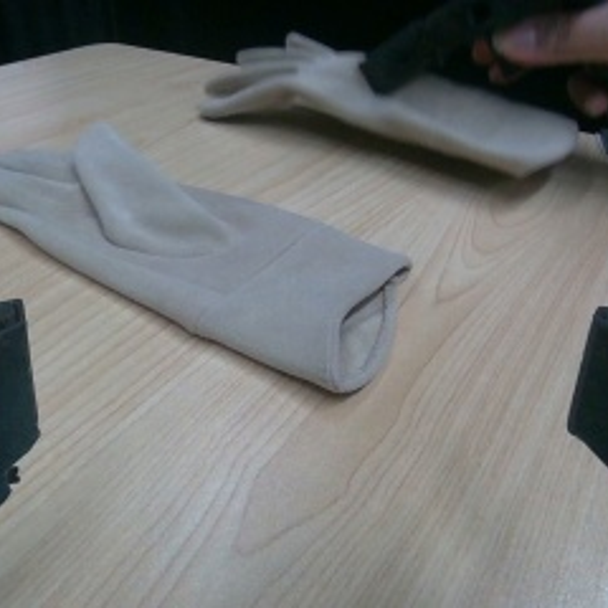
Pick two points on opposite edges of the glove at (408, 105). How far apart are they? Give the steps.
Real size ≈ 22.1 cm
Edge pixels: (233, 72), (577, 137)
Size in the image = sqrt((577 - 233)^2 + (137 - 72)^2) = 350 px
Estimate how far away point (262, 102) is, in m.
0.37
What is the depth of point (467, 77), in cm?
32.4
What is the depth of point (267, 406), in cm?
17.4
